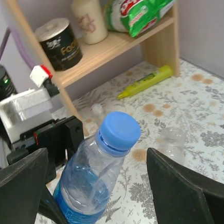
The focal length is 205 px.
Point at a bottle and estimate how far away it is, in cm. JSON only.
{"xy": [83, 192], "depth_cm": 20.1}
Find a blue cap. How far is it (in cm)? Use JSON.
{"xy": [118, 130], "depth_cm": 15.7}
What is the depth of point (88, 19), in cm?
55.6
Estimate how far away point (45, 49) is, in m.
0.515
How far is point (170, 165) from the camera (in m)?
0.105
